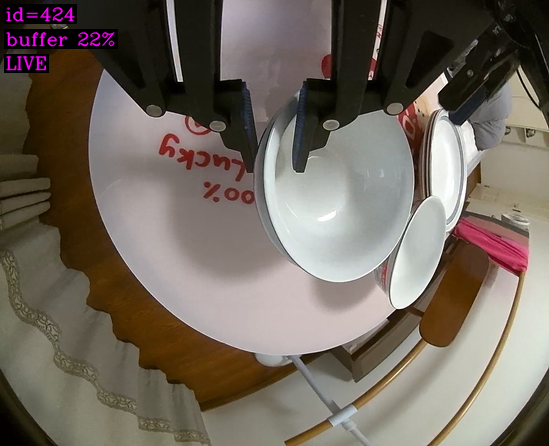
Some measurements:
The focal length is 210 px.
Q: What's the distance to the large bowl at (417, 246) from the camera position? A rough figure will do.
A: That's 23 cm.
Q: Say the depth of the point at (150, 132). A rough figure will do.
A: Roughly 13 cm.
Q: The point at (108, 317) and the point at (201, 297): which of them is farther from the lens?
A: The point at (108, 317).
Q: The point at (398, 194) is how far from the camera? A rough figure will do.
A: The point at (398, 194) sits about 13 cm away.
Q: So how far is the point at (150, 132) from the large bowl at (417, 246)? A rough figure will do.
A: It's about 31 cm.
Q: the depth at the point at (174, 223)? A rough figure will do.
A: Its depth is about 15 cm.
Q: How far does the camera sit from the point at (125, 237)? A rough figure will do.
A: Estimated at 13 cm.
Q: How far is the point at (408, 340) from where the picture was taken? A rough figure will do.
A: About 107 cm.
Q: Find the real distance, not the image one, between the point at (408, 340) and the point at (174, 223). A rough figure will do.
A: About 155 cm apart.
